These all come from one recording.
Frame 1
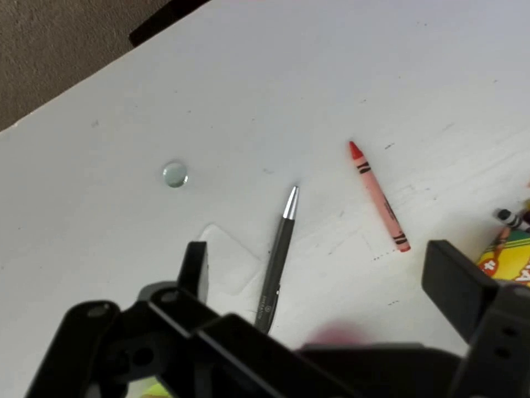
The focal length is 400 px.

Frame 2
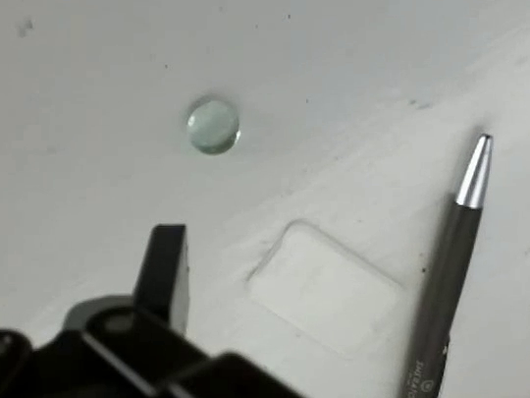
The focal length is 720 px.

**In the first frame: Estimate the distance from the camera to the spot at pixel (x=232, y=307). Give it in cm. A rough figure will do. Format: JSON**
{"estimate_cm": 32}

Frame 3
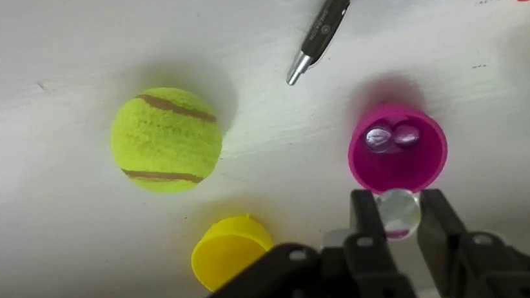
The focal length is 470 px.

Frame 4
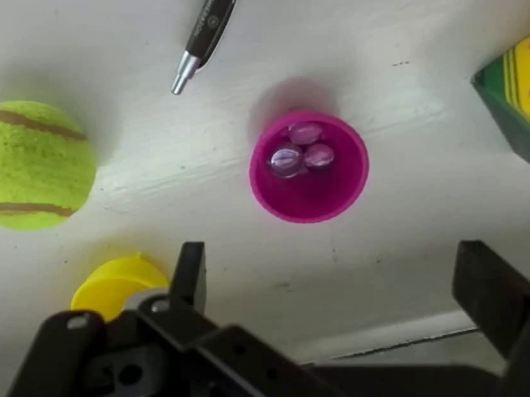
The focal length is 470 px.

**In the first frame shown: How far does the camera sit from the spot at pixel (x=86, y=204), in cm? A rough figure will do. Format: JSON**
{"estimate_cm": 31}

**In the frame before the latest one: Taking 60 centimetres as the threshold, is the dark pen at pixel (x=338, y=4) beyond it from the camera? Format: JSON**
{"estimate": false}

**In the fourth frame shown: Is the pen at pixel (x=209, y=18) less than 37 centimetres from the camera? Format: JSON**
{"estimate": true}

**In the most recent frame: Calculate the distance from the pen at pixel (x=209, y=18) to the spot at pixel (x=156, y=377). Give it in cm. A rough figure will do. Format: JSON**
{"estimate_cm": 17}

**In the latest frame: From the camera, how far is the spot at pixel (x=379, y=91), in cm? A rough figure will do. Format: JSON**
{"estimate_cm": 25}

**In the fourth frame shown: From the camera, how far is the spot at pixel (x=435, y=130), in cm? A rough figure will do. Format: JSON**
{"estimate_cm": 26}

